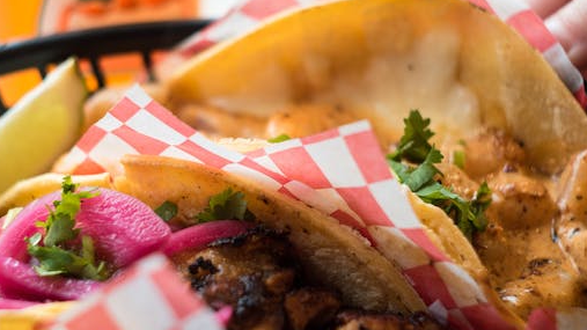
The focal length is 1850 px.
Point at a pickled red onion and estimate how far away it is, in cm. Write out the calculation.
Location: (95, 220)
Edges: (0, 232), (169, 227)
Size in the image = √((169 - 0)² + (232 - 227)²) = 169 px
Physical size ≈ 4.4 cm
Depth = focal length · physical size / size in the image = 1850 · 4.4 / 169 = 48.2 cm
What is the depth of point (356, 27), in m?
0.581
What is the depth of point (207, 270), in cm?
47.3
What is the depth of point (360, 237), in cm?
48.6
